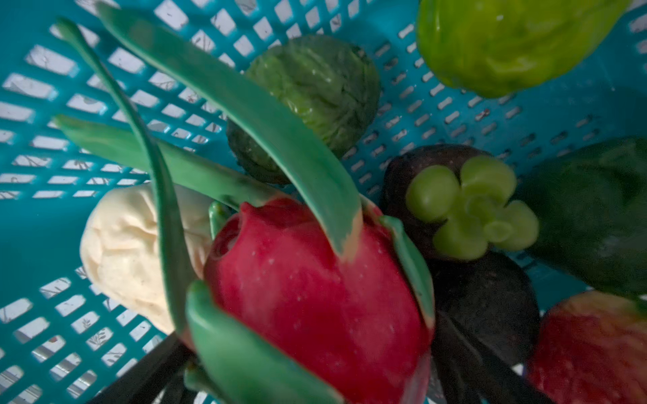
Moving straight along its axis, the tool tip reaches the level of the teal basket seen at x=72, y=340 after 0.3 in.
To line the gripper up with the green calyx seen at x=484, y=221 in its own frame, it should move 2.5 in to the right and 1.6 in up.
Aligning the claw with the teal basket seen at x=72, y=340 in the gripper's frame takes 4.8 in to the left and 0.8 in down.
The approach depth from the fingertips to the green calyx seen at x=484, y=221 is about 0.5 in.
